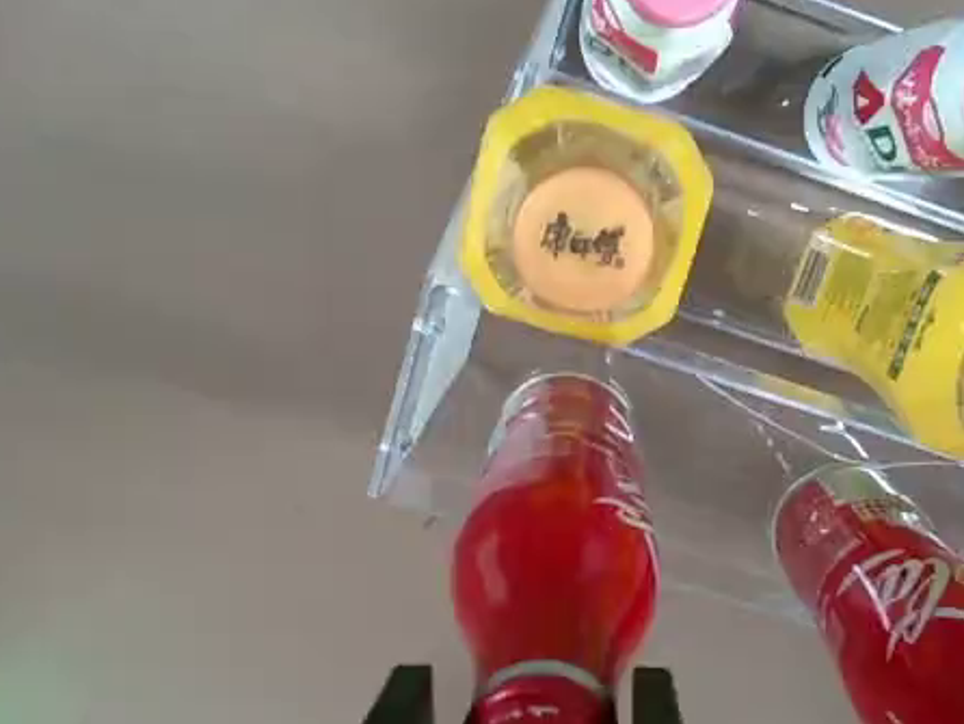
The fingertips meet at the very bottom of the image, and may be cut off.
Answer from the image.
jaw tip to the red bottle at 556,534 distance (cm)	3.8
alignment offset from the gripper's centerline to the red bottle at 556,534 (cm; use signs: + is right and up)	[0.3, 2.7]
